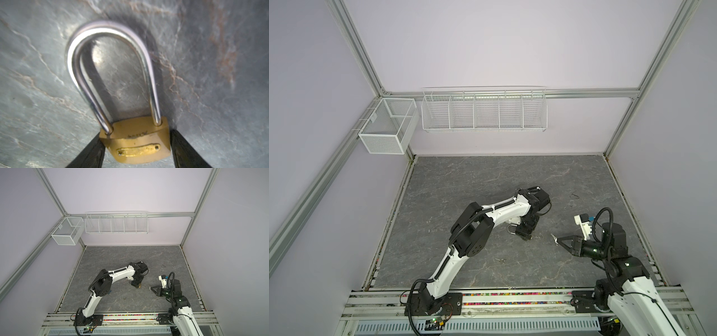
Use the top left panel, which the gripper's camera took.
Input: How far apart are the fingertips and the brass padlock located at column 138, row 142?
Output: About 2.2cm
